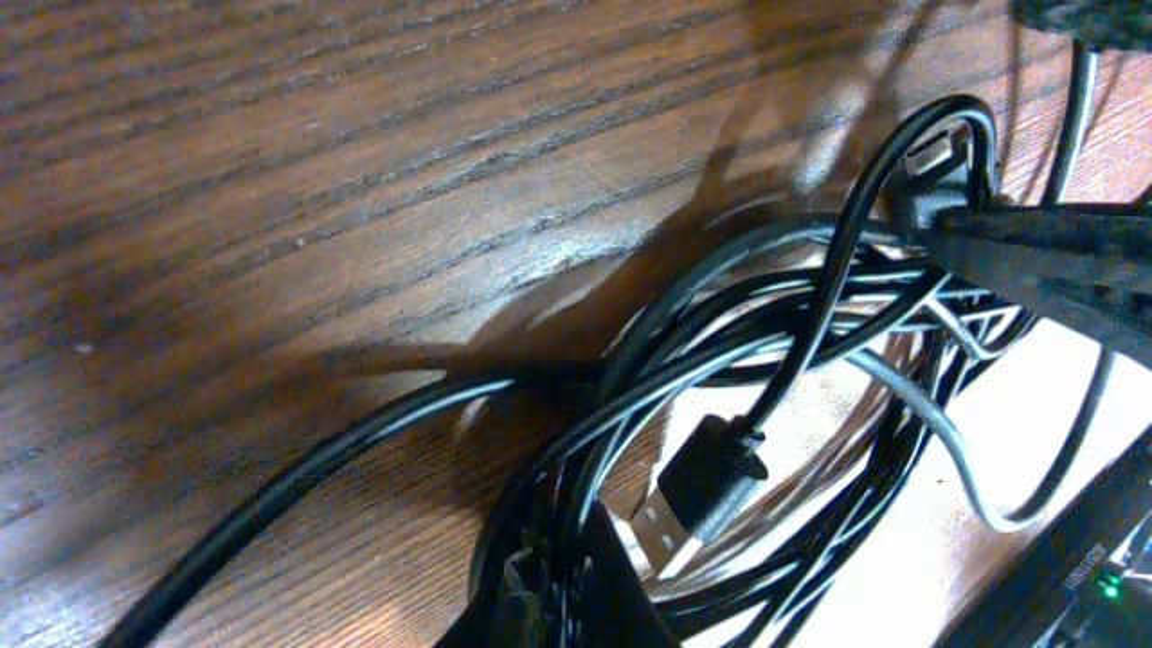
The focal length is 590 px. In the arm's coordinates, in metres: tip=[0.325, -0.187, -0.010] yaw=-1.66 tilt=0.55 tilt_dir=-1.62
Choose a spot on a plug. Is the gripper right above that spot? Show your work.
Plug: pixel (713, 474)
Spot straight below the gripper: (555, 512)
Offset right in the picture: about 0.021 m
Offset up in the picture: about 0.010 m
Picture right, in the arm's axes = (cos(yaw), sin(yaw)) = (cos(-1.66), sin(-1.66)) = (-0.089, -0.996)
Picture up, in the arm's axes = (-sin(yaw), cos(yaw)) = (0.996, -0.089)
Move = offset right * picture right + offset up * picture up = 0.021 * (-0.089, -0.996) + 0.010 * (0.996, -0.089) = (0.008, -0.022) m
New position = tip + move = (0.325, -0.187) + (0.008, -0.022) = (0.333, -0.209) m
Length of the move = sqrt(0.008^2 + (-0.022)^2) = 0.023 m
Lined up (within 0.02 m)? 0.023 >= 0.02, so no
